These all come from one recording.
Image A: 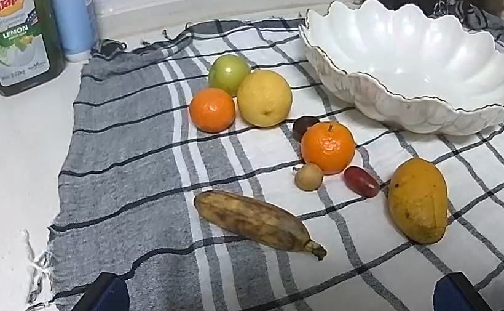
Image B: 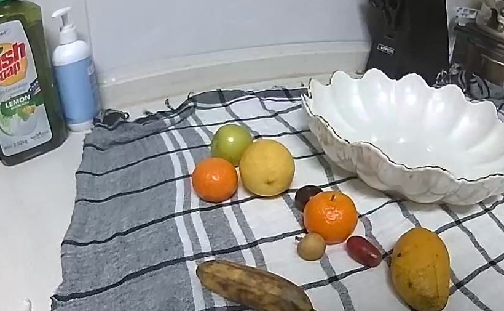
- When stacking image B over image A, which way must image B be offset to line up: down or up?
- up
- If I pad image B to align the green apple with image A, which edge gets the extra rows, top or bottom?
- bottom
